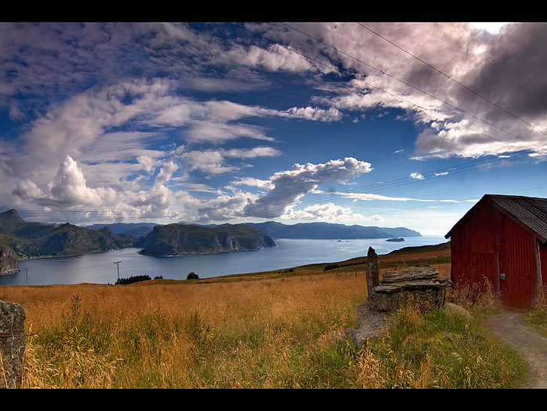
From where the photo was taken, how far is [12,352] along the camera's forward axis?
4038 mm

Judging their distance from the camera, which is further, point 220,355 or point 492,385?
point 220,355

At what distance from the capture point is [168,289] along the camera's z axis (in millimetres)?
19807

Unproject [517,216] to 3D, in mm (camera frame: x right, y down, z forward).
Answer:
(12986, 624, 18053)

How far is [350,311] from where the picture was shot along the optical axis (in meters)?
13.0

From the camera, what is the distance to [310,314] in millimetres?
12245

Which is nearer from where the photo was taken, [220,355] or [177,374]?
[177,374]

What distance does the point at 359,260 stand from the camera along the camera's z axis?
2679 inches

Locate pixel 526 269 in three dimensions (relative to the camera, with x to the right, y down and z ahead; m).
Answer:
(13.22, 3.36, 17.77)

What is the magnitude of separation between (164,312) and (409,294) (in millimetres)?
8113

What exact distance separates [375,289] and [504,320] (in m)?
7.66

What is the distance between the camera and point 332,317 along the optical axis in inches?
472

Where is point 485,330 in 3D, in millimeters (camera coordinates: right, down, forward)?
(6929, 4093, 11095)

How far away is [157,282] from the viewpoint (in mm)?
45885

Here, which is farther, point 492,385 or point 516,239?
point 516,239

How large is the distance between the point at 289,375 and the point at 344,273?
29.1 metres

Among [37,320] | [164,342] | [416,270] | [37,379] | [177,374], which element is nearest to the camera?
[37,379]

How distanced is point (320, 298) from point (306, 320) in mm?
3923

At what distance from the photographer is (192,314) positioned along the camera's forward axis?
10.5m

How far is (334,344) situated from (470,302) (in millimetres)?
13610

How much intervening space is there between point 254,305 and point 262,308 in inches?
35.8

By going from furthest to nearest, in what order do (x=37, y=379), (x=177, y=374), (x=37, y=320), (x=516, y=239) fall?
(x=516, y=239), (x=37, y=320), (x=177, y=374), (x=37, y=379)

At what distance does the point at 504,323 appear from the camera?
1429 cm
